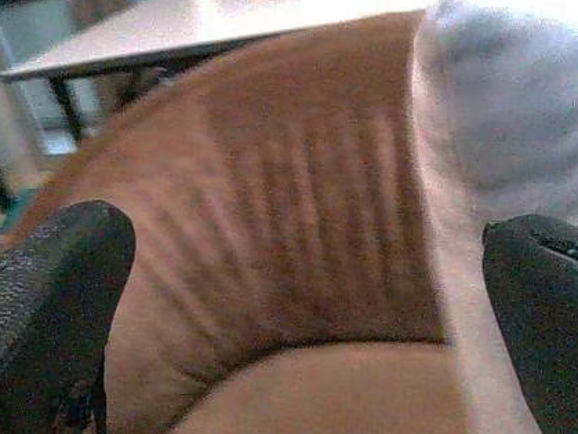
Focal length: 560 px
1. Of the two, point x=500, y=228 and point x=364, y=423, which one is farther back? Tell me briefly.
I think point x=364, y=423.
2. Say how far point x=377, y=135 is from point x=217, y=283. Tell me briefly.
About 0.249 meters.
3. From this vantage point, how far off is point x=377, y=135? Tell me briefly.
About 0.630 meters from the camera.
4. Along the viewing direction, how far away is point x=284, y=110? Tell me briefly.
About 0.651 meters from the camera.
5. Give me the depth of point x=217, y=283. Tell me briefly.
Looks like 0.658 meters.
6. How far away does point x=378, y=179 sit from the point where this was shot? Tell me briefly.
Looks like 0.633 meters.
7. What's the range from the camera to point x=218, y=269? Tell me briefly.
That's 0.656 meters.
